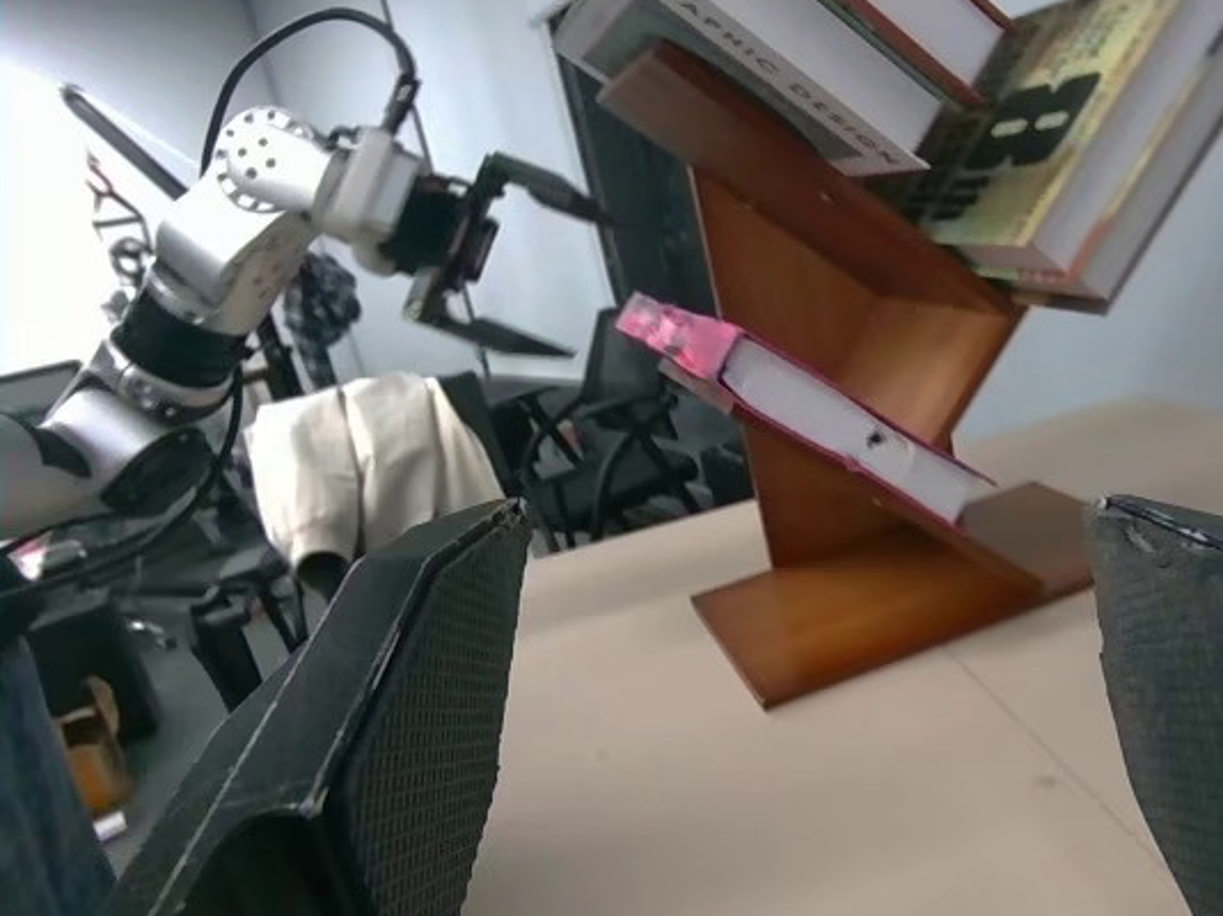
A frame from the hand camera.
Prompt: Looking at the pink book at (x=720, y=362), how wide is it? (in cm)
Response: About 3.6 cm

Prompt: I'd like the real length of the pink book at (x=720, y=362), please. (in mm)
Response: About 233 mm

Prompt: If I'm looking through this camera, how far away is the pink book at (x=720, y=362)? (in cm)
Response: About 46.7 cm

